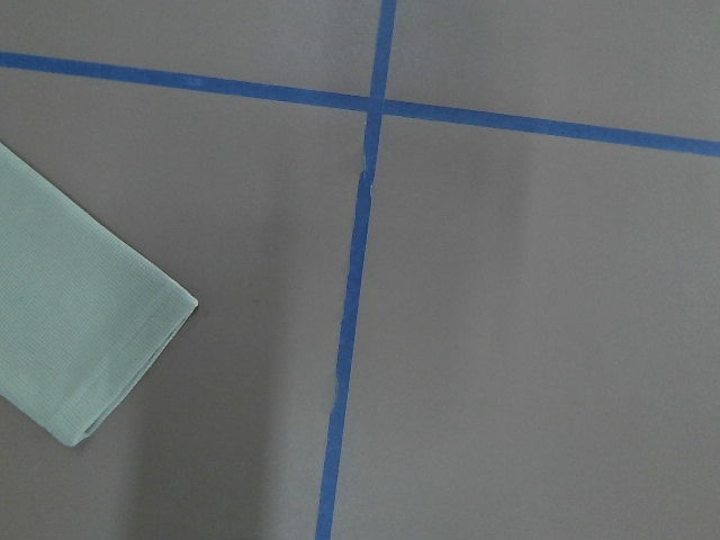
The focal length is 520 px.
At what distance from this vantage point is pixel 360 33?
1.142ft

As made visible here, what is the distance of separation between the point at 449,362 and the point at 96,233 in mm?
247

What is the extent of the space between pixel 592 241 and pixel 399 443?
18.6 cm

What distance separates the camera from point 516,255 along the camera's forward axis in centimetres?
34.8

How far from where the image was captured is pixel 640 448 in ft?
1.14

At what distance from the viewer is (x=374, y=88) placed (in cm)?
34.8

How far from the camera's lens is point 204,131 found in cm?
34.4

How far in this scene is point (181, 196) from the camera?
34.3 cm

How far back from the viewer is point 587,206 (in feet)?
1.15

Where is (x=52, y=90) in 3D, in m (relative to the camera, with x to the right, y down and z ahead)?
(-0.204, -0.117, 0.342)

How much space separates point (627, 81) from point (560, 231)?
4.41 inches

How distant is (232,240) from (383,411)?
0.15 metres

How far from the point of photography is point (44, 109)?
342 mm

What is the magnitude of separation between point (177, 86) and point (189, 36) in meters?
0.03

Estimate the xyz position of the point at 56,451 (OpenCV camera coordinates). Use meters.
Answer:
(-0.197, 0.119, 0.336)

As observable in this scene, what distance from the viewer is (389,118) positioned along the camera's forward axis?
347 mm

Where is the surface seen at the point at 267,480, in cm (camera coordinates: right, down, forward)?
(-6.1, 13.9, 34.0)

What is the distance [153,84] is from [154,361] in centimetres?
18.2
